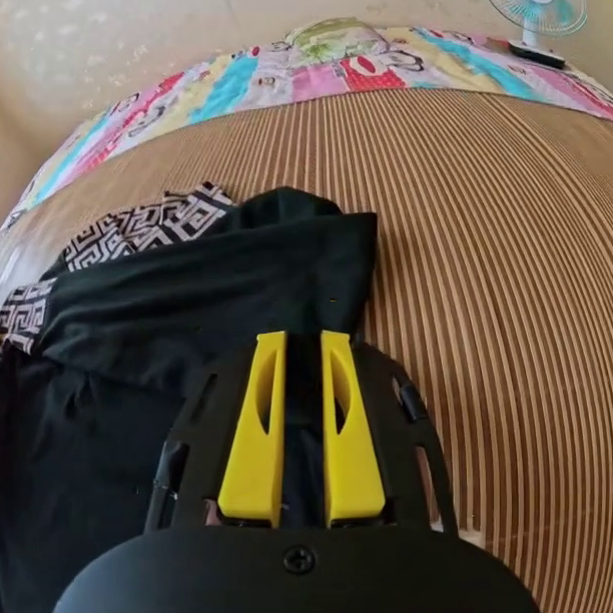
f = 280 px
Am I right that the surface at <118, 261> is closer to the camera than the surface at <314, 181>, or not? Answer yes or no.
Yes
Please compare the surface at <333, 135> and the surface at <512, 336> and say which is nearer to the camera.
surface at <512, 336>
Need the farther of the surface at <73, 265> and the surface at <496, 268> from the camera.
surface at <73, 265>
Range to the surface at <73, 337> (inches)? Number only.
8.8
What is the Euclidean distance between the surface at <496, 268> and the surface at <314, 181> (inches)? Number only.
8.2
